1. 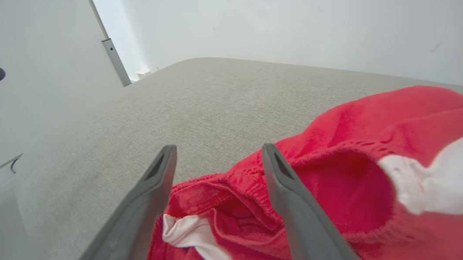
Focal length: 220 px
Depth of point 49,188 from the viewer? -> 27.4 cm
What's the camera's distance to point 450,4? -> 38.1 cm
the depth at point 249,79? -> 38.1 cm
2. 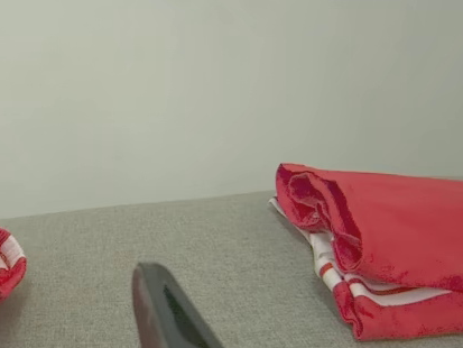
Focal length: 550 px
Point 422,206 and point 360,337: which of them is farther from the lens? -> Point 422,206
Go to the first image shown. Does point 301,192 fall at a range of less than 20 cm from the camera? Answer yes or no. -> Yes
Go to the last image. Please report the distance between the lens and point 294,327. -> 31.3 cm
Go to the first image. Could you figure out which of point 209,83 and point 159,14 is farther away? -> Point 159,14
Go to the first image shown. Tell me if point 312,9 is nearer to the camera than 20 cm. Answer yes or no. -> No
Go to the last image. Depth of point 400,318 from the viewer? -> 31.2 cm
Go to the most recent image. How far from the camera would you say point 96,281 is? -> 34.6 cm
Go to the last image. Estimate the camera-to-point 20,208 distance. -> 64.6 cm
